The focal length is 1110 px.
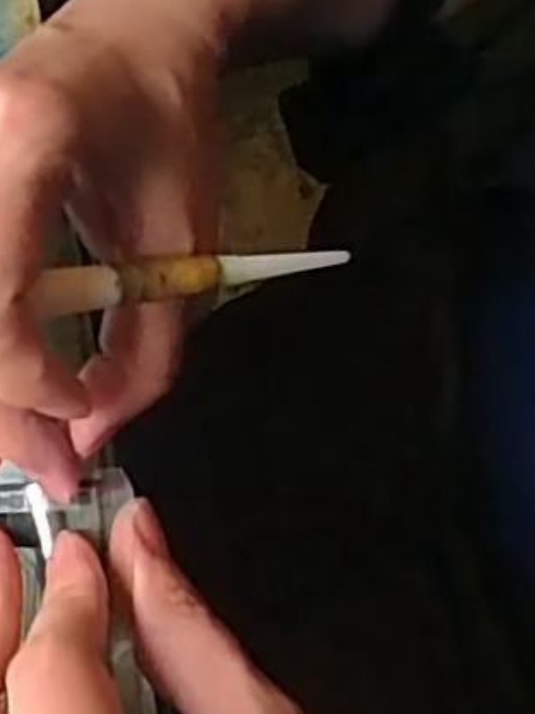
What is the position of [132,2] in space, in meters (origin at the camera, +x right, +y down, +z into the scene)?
(-0.035, -0.091, 0.276)

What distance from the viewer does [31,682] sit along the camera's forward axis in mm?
211

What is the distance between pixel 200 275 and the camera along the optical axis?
0.817 ft

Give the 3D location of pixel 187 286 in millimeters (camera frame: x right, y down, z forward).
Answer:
(-18, -16, 248)

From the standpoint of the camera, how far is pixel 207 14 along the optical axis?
27.9 cm

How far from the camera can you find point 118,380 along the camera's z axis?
0.827 ft

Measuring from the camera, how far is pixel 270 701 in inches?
9.10

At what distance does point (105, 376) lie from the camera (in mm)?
251

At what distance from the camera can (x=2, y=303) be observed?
21.1 centimetres

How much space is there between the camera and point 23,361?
0.22 metres

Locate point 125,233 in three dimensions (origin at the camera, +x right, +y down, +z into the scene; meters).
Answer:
(-0.033, -0.028, 0.250)

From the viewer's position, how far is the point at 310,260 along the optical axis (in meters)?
0.27
